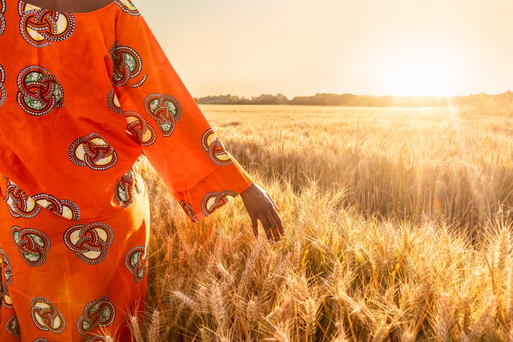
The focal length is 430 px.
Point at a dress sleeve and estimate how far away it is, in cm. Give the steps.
Pixel: (169, 122)
Opposite edges: (116, 17), (217, 208)
Size in pixels = √((217 − 116)² + (208 − 17)²) = 216 px
Physical size ≈ 54.0 cm
Depth = focal length × physical size ÷ size in pixels = 430 × 54.0 ÷ 216 = 107.5 cm
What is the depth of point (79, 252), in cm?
105.1
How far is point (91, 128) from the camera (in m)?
1.016
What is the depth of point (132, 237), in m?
1.136
